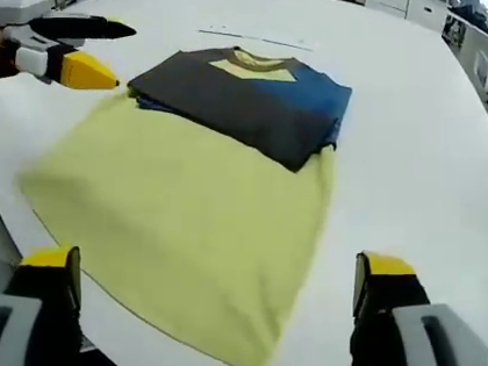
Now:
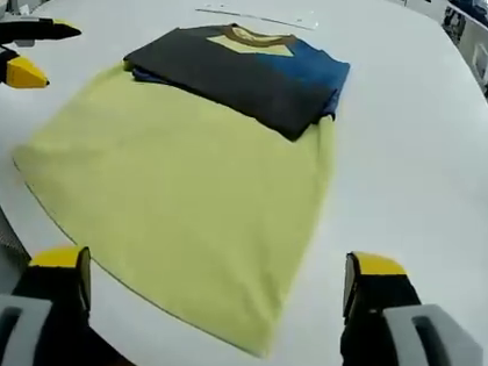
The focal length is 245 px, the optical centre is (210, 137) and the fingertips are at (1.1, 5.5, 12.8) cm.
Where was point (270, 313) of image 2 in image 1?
[269, 337]
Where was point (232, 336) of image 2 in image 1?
[234, 359]
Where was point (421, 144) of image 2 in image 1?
[421, 168]
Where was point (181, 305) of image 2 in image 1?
[185, 330]
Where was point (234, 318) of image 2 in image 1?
[235, 343]
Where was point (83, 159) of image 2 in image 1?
[88, 186]
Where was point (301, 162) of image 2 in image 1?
[302, 194]
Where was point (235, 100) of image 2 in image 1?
[237, 130]
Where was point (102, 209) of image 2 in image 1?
[108, 237]
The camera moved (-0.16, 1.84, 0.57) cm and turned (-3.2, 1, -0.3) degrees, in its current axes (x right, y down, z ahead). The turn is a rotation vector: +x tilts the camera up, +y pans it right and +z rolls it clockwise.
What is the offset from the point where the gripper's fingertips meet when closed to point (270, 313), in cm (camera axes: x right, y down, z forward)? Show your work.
Same point in image 1: (269, 337)
Lens distortion: too large to triangulate
Depth by eye ≈ 14.2 cm
Right of the camera ≈ 4.3 cm
Down from the camera ≈ 12.9 cm
From the fingertips = (right, down, depth) − fingertips = (4.3, 12.9, 14.2) − (1.1, 5.5, 12.8) = (3.2, 7.4, 1.4) cm
Is that point where the fingertips would close? no
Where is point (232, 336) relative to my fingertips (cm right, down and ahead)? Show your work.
Same point in image 1: (234, 359)
Lens distortion: too large to triangulate
Depth by eye ≈ 13.3 cm
Right of the camera ≈ 1.6 cm
Down from the camera ≈ 14.3 cm
From the fingertips = (right, down, depth) − fingertips = (1.6, 14.3, 13.3) − (1.1, 5.5, 12.8) = (0.5, 8.8, 0.5) cm
Is that point where the fingertips would close? no
